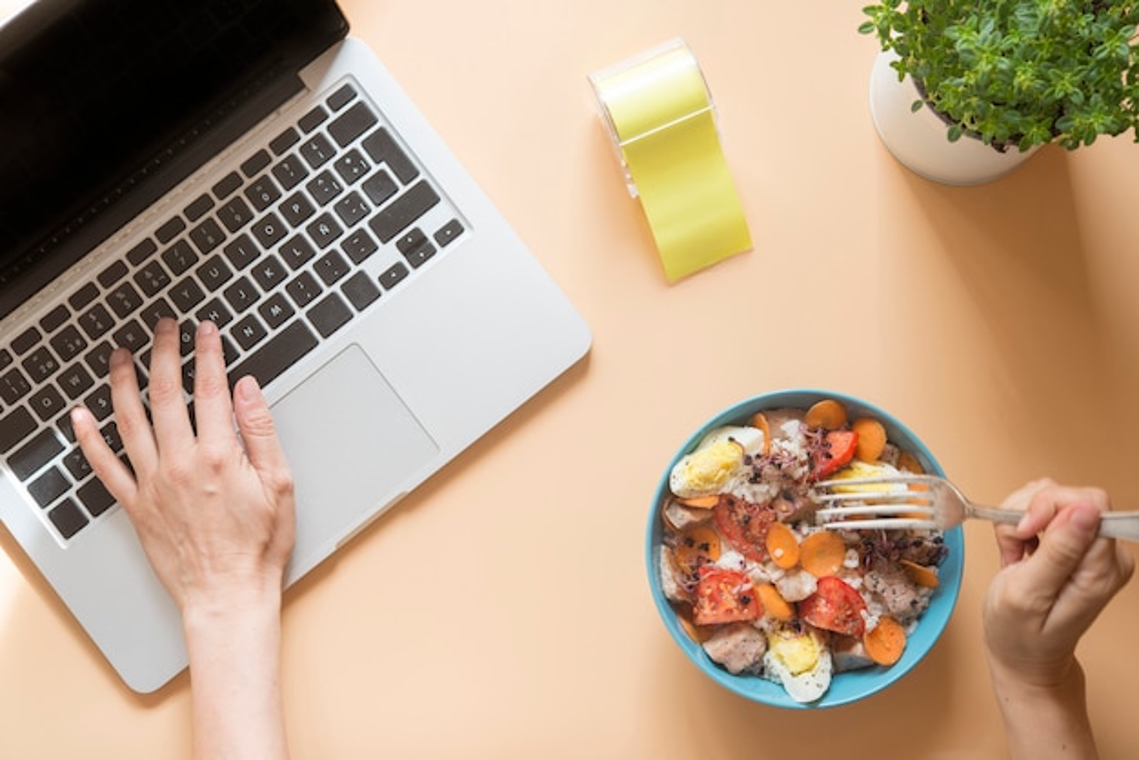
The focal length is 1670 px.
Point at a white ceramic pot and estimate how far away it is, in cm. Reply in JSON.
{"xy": [930, 135], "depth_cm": 92.3}
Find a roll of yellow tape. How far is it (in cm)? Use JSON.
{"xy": [674, 157], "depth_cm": 94.7}
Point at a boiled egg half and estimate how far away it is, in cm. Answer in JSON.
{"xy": [714, 460], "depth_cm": 89.2}
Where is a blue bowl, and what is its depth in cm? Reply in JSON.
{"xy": [841, 680], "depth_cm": 90.7}
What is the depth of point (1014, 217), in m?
0.970
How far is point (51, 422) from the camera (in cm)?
92.9
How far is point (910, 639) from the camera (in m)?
0.897
